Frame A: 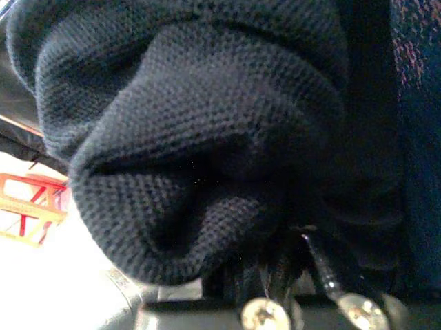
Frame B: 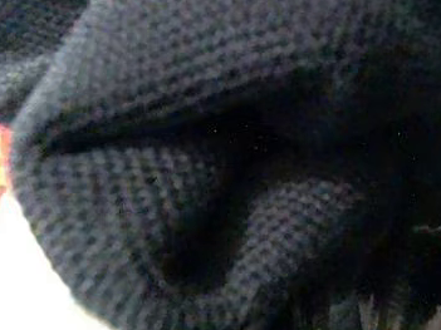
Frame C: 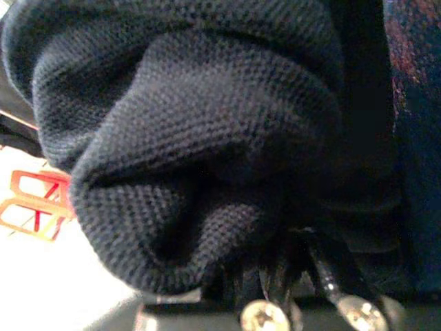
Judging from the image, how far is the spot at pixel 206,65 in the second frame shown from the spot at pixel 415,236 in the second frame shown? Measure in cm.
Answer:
3 centimetres.
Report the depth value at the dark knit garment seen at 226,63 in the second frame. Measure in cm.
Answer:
5 centimetres.
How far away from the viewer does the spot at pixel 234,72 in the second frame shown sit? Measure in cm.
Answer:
5 centimetres.
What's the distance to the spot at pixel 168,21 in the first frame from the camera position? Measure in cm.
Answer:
5 centimetres.
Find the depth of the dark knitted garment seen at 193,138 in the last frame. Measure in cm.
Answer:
5 centimetres.
